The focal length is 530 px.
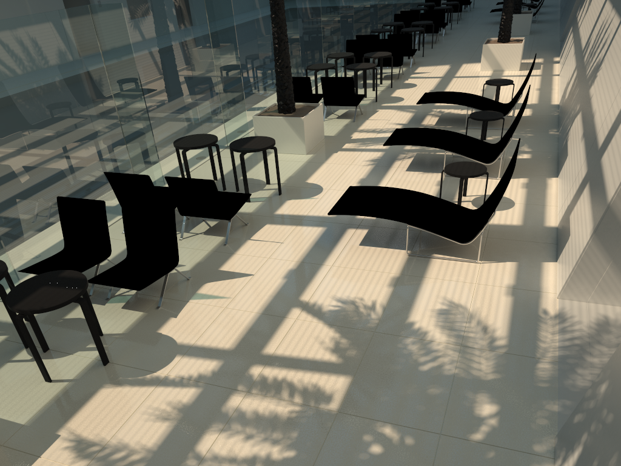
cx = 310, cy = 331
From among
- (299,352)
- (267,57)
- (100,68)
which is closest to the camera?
(299,352)

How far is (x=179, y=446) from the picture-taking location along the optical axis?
4098mm

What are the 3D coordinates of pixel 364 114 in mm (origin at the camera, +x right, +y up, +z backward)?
(1170, 4716, -11526)

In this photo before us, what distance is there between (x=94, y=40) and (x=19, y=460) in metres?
5.49

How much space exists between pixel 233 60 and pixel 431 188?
4317mm

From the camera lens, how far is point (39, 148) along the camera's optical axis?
20.7ft

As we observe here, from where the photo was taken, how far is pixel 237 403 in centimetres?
445

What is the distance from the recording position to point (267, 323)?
537 centimetres

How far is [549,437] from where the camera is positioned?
12.9 ft

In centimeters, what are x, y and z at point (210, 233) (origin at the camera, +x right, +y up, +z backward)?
(-135, 132, -717)

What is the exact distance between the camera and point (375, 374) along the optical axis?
4.63 m

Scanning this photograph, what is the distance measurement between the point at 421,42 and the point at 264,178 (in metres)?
13.6

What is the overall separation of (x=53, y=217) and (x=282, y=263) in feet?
9.75

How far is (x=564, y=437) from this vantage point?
12.2 ft

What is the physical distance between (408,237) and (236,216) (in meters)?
2.27

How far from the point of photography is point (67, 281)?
15.6ft

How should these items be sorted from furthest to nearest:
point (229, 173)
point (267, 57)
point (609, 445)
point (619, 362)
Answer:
point (267, 57), point (229, 173), point (619, 362), point (609, 445)

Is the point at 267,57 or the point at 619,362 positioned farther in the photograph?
the point at 267,57

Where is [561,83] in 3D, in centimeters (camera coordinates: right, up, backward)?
(576, 569, -1214)

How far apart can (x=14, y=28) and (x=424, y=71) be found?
11.7 meters

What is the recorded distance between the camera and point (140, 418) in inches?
173

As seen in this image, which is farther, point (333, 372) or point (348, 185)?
point (348, 185)

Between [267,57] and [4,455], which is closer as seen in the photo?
[4,455]
